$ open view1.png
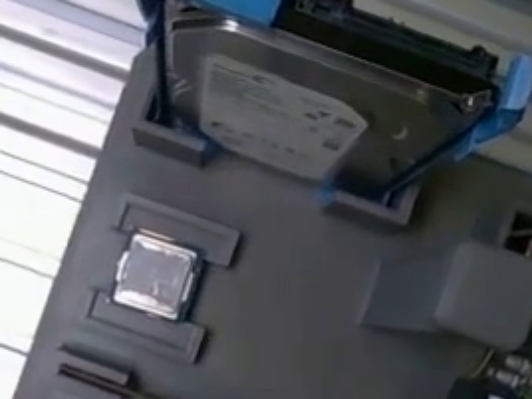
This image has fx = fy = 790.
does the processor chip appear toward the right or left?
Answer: Left
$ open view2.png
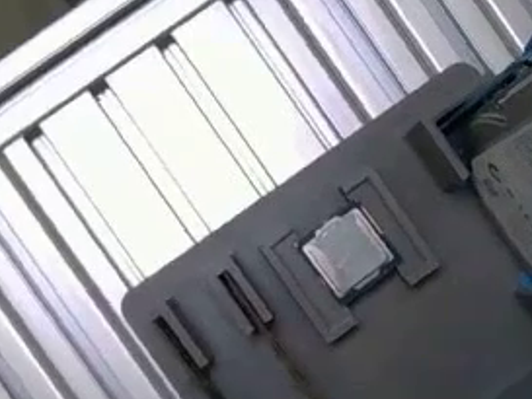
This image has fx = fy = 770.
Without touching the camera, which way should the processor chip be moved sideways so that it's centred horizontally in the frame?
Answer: Left
